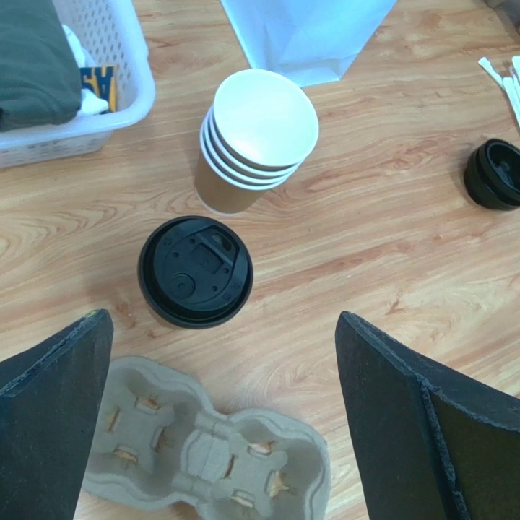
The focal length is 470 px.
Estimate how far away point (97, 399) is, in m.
0.132
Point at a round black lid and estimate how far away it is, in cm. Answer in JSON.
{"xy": [194, 258], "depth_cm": 35.2}
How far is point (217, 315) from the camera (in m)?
0.352
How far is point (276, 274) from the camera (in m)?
0.478
